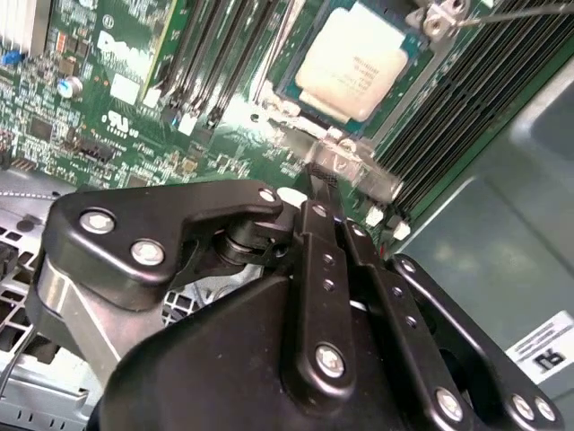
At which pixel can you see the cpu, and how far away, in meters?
(348,62), 0.167 meters

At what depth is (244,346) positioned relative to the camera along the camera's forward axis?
0.218ft

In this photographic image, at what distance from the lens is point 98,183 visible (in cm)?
21.7

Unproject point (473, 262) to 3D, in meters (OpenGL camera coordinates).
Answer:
(0.092, -0.024, -0.173)

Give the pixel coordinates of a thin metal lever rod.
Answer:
[525,12]

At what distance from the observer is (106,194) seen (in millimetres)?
80

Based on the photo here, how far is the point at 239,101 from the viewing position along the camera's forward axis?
0.609 ft

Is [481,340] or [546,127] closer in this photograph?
[481,340]

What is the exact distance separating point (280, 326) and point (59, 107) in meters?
0.186

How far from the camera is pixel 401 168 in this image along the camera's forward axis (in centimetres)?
20.3

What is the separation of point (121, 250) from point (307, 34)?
0.138 meters

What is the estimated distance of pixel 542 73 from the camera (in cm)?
17.4

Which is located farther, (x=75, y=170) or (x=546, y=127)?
(x=75, y=170)

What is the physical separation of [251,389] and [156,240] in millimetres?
36

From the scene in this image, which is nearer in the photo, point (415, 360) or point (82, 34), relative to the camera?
point (415, 360)

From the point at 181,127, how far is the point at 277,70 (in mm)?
55

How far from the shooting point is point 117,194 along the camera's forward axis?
0.270 ft

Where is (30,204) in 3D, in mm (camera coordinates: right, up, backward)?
(-178, 6, -243)

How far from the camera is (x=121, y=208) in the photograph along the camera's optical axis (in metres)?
0.079
